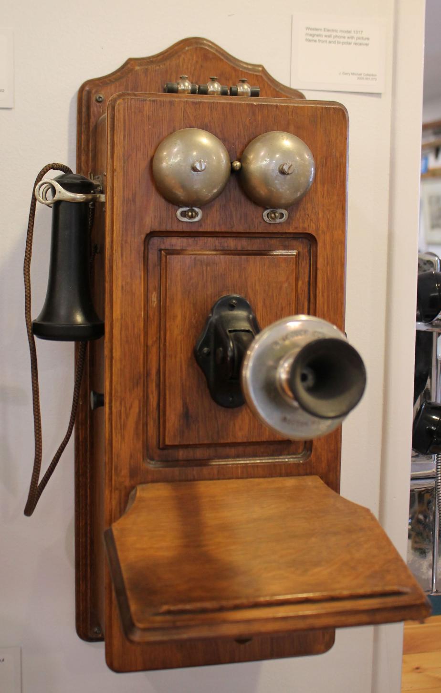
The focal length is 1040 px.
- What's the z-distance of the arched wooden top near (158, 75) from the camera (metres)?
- 1.181 m
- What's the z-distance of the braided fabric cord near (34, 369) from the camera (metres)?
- 1.129 m
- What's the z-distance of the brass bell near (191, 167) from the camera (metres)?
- 0.928 m
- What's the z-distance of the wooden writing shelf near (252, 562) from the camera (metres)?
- 0.854 m
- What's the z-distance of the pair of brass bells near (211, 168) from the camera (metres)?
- 0.934 m
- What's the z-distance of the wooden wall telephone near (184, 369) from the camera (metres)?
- 0.976 m
